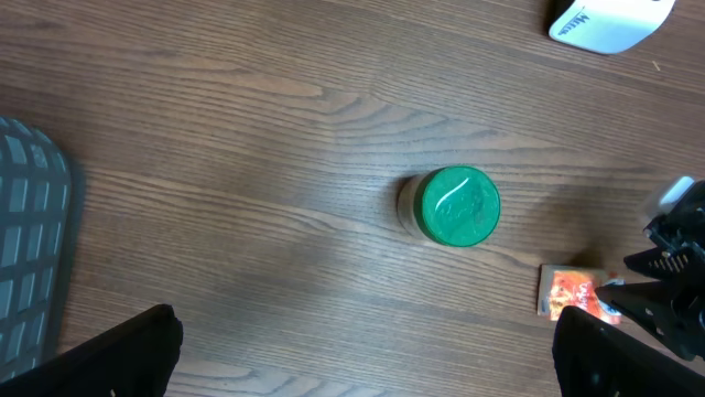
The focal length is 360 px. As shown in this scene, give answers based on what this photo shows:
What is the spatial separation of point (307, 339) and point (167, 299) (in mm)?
138

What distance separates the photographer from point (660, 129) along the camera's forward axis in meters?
0.395

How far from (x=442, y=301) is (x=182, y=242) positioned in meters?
0.263

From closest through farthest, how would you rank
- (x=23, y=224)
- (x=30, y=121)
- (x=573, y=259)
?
(x=23, y=224)
(x=30, y=121)
(x=573, y=259)

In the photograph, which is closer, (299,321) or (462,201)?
(462,201)

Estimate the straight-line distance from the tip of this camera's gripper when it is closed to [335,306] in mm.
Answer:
269

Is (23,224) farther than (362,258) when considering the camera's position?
No

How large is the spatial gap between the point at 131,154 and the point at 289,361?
0.249 m

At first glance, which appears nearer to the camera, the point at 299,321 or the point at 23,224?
the point at 23,224

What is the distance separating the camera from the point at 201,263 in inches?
13.43

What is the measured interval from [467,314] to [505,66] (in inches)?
10.37

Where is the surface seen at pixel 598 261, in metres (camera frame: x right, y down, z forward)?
(0.266, 0.068, 0.384)

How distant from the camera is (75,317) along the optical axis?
329mm

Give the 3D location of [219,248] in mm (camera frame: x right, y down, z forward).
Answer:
(-129, 47, 343)

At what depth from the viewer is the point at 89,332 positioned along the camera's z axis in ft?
1.083

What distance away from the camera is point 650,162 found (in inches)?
15.49

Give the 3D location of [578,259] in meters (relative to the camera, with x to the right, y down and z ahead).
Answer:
(0.242, 0.065, 0.382)

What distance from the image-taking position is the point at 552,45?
0.384 meters

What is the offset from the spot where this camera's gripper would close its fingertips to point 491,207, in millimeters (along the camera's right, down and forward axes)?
(111, -27, 189)

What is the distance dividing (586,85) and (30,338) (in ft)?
1.854

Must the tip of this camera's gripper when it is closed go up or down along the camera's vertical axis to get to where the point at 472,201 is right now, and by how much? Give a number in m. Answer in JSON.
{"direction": "up", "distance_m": 0.032}

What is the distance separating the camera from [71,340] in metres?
0.328

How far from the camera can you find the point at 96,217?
332 millimetres

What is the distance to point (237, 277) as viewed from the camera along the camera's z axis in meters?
0.344

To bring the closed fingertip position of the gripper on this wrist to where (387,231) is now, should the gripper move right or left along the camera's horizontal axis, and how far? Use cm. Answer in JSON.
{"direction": "right", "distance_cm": 3.5}

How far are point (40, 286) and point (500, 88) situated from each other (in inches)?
17.73

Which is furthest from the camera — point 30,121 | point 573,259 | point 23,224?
point 573,259
